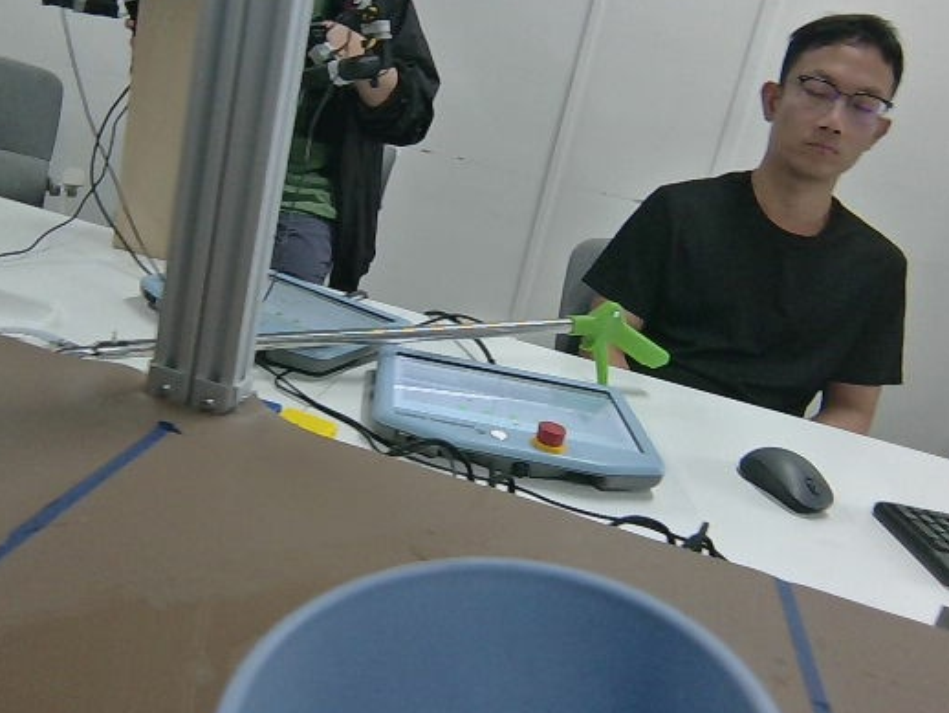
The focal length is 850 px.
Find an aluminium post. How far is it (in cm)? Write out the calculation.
Location: (228, 136)
Opposite edges: (186, 124), (291, 141)
Apparent size = sqrt((291 - 186)**2 + (141 - 124)**2) = 106 px
True size ~ 6.6 cm
Depth = focal length * true size / apparent size = 850 * 6.6 / 106 = 52.9 cm
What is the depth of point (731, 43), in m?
2.235
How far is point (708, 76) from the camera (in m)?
2.261
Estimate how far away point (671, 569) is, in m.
0.516
